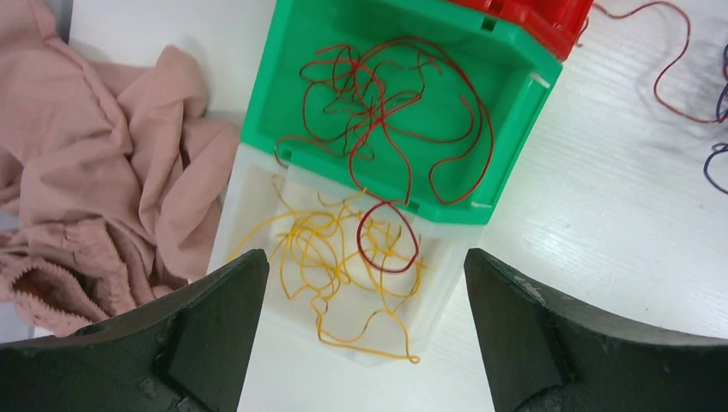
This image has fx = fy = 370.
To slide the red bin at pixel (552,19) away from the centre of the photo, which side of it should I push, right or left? Left.
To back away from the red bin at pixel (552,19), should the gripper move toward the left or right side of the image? Left.
